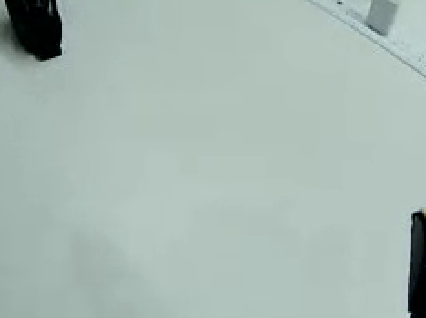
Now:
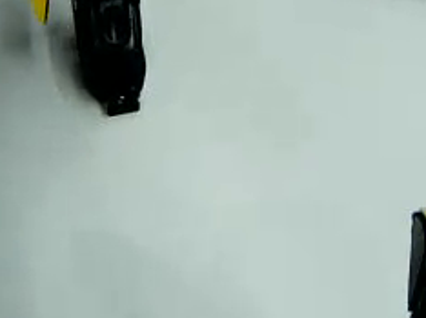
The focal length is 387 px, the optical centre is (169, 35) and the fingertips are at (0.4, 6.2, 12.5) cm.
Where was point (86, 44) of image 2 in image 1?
[20, 15]
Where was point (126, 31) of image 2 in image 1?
out of view
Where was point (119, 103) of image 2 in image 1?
[47, 52]
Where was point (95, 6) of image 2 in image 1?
out of view
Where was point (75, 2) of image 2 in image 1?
out of view
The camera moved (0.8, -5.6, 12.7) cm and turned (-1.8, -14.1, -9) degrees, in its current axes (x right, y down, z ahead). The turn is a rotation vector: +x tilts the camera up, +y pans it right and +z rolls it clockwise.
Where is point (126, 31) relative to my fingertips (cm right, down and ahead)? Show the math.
Same point in image 1: out of view, so can't triangulate
Depth ≈ 25.9 cm
Right of the camera = (x - centre x) * depth / focal length = (126 - 169) * 25.9 / 387 = -2.9 cm
Down from the camera = (y - centre y) * depth / focal length = (31 - 35) * 25.9 / 387 = -0.3 cm
From the fingertips = (right, down, depth) - fingertips = (-2.9, -0.3, 25.9) - (0.4, 6.2, 12.5) = (-3.3, -6.5, 13.4) cm
Would closing now pinch that exact spot? no
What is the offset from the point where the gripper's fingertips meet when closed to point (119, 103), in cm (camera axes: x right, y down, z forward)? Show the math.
Same point in image 1: (47, 52)
Lens distortion: small
Corrected for the turn = (47, 52) rotated by (1.8, 14.1, 9) degrees = (146, 28)
Parallax in y = 28 - 103 = -75 px
Pixels from centre = 28 - 35 = -7 px
Depth = (focal length * move down - pixels from centre * move ahead) / parallax = (387 * (-5.6) - (-7) * 12.7) / (-75) = (-2167.2 - (-88.9)) / (-75) = -2078.3 / (-75) = 27.7 cm
Right of the camera = (x - centre x) * depth / focal length = (119 - 169) * 27.7 / 387 = -3.6 cm
Down from the camera = (y - centre y) * depth / focal length = (103 - 35) * 27.7 / 387 = 4.9 cm
From the fingertips = (right, down, depth) - fingertips = (-3.6, 4.9, 27.7) - (0.4, 6.2, 12.5) = (-4.0, -1.3, 15.2) cm
Would closing now pinch that exact spot? no
